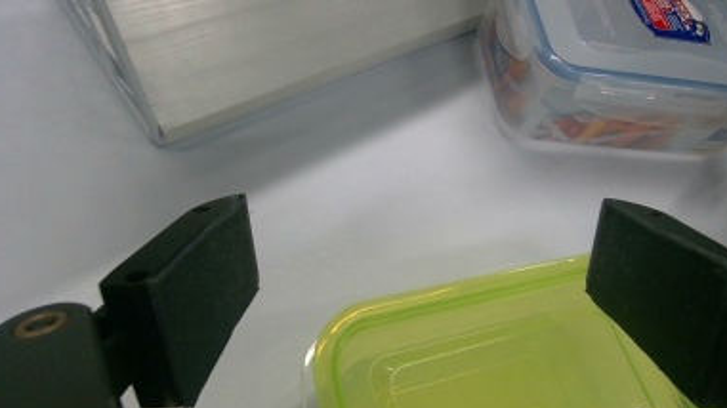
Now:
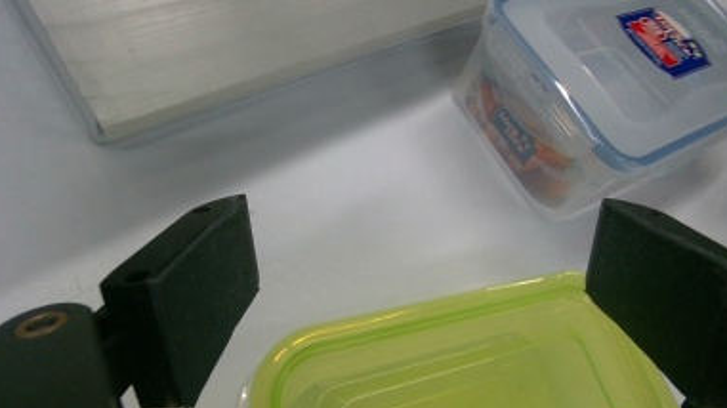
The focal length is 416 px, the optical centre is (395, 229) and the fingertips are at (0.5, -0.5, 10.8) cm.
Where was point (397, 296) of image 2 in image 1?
[432, 279]
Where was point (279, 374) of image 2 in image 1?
[337, 344]
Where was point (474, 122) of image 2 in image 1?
[497, 117]
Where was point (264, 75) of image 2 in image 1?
[302, 79]
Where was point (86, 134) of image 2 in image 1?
[147, 137]
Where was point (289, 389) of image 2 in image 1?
[344, 359]
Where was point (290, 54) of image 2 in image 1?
[326, 59]
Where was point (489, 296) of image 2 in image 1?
[516, 276]
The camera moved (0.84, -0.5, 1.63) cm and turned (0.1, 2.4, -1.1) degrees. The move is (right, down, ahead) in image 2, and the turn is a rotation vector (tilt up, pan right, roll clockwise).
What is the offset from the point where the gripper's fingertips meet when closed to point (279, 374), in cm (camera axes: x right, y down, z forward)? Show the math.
Same point in image 1: (337, 344)
Lens distortion: small
Corrected for the turn = (337, 344) rotated by (-0.1, -2.4, 1.1) degrees = (317, 344)
Disparity in x = 317 - 279 = 38 px
Pixels from centre = 317 - 395 = -78 px
Depth = (focal length × move right - pixels from centre × move ahead) / disparity = (416 × 0.84 - (-78) × 1.63) / 38 = (349.44 - (-127.14)) / 38 = 476.58 / 38 = 12.5 cm
Right of the camera = (x - centre x) × depth / focal length = (279 - 395) × 12.5 / 416 = -3.5 cm
Down from the camera = (y - centre y) × depth / focal length = (374 - 229) × 12.5 / 416 = 4.4 cm
From the fingertips = (right, down, depth) - fingertips = (-3.5, 4.4, 12.5) - (0.5, -0.5, 10.8) = (-4.0, 4.9, 1.7) cm
Between the fingers? no
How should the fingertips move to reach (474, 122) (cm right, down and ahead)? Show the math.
Same point in image 1: (497, 117)
Lens distortion: small
Corrected for the turn = (497, 117) rotated by (-0.1, -2.4, 1.1) degrees = (481, 121)
Disparity in x = 481 - 474 = 7 px, too small to triangulate
Depth by eye ≈ 26.2 cm
Right of the camera = (x - centre x) × depth / focal length = (474 - 395) × 26.2 / 416 = 5.0 cm
Down from the camera = (y - centre y) × depth / focal length = (122 - 229) × 26.2 / 416 = -6.7 cm
From the fingertips = (right, down, depth) - fingertips = (5.0, -6.7, 26.2) - (0.5, -0.5, 10.8) = (4.5, -6.2, 15.4) cm
Between the fingers? no
